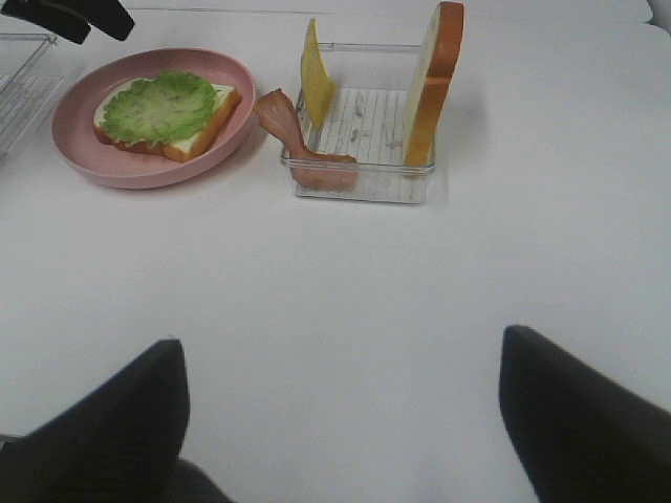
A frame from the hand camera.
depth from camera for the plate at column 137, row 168 About 50.7 centimeters
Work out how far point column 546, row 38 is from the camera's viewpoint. About 63.0 centimeters
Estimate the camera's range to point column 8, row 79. About 60.6 centimeters
